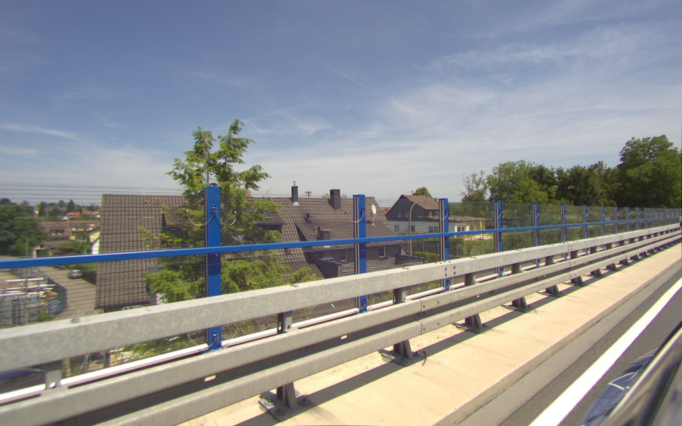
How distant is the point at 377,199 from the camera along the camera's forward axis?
105 ft

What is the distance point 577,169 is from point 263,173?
46.8 meters

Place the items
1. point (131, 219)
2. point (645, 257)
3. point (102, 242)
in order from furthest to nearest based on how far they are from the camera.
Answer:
point (131, 219)
point (102, 242)
point (645, 257)

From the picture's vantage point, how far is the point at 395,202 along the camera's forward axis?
220ft

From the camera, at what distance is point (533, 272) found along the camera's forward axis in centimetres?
782

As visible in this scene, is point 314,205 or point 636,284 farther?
point 314,205

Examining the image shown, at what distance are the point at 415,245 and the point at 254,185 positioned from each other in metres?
38.9

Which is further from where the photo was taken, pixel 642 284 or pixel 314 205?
pixel 314 205

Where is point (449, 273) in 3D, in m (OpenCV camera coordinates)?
(12.78, 7.02, 39.73)

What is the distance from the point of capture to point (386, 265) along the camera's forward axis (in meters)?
23.1

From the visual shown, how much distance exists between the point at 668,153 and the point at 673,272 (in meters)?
55.9

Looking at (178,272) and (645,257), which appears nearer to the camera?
(178,272)

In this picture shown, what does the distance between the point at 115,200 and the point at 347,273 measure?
49.2 ft

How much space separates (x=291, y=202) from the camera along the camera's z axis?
90.5 ft

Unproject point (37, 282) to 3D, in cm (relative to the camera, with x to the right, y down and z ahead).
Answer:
(-3943, 929, 4647)

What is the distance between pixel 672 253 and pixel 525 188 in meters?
27.4

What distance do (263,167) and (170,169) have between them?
7.12 ft

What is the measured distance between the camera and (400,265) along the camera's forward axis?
2379 centimetres

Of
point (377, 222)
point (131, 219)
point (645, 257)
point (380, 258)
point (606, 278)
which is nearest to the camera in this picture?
point (606, 278)

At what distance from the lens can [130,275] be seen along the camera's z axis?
61.9 feet

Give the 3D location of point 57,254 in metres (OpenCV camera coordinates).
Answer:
(-1.99, 0.32, 2.52)

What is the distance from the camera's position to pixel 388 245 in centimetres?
2732

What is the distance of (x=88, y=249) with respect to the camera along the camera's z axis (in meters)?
2.71
